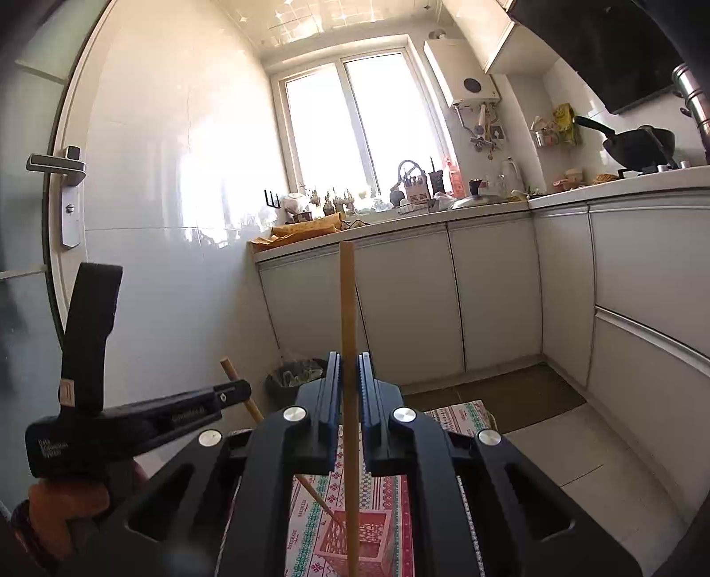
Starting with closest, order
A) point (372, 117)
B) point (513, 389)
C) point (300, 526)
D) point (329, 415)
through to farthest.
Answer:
point (329, 415), point (300, 526), point (513, 389), point (372, 117)

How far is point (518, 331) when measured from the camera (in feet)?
3.385

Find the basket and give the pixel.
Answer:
[365, 546]

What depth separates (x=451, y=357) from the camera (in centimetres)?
109.3

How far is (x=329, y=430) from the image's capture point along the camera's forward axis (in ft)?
0.238

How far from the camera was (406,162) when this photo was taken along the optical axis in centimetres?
144.7

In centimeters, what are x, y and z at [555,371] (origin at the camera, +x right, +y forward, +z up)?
(93.7, 94.4, -35.1)

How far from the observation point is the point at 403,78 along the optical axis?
1.468m

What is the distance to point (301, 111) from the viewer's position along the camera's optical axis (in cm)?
163.3

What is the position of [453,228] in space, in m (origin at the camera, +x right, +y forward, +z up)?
(0.408, 0.994, 0.256)

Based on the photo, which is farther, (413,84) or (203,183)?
(413,84)

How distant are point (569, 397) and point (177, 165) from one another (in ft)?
5.362

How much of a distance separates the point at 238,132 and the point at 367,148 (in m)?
0.864

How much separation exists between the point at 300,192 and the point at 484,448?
1.815 metres

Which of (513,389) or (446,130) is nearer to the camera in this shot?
(513,389)

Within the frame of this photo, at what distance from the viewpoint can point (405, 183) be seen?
59.31 inches

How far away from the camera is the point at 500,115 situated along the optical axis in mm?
1245

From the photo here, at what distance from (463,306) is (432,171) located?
0.891 meters
